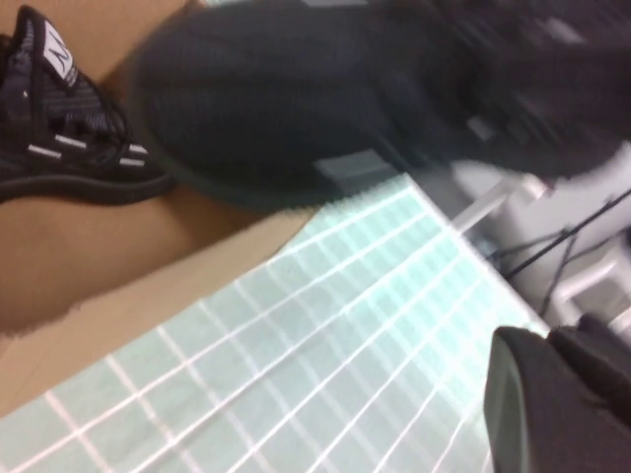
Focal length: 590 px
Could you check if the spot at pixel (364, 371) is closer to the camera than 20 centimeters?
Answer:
Nope.
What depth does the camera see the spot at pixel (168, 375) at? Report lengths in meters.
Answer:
0.399 meters.
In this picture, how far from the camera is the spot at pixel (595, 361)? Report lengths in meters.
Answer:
0.093 meters.
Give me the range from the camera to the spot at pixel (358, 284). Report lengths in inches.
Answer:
23.1 inches.
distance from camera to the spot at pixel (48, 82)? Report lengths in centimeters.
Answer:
35.5 centimeters.
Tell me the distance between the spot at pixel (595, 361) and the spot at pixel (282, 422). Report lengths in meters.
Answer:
0.364 meters.
